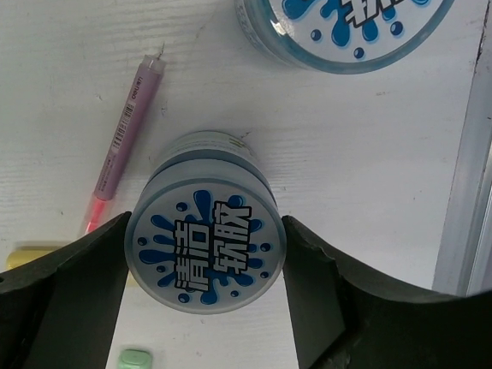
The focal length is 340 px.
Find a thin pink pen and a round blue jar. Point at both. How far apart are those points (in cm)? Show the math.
Thin pink pen: pixel (148, 77), depth ≈ 16.7 cm
Round blue jar: pixel (338, 24), depth ≈ 10.1 cm
Gap in the image plane ≈ 7.2 cm
Depth gap = 16.7 - 10.1 = 6.6 cm
Total distance = √(gap in the image plane² + depth gap²) = √(7.2² + 6.6²) = 9.8 cm
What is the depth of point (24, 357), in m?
0.07
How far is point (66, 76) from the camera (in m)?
0.17
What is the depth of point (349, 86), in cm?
17.6
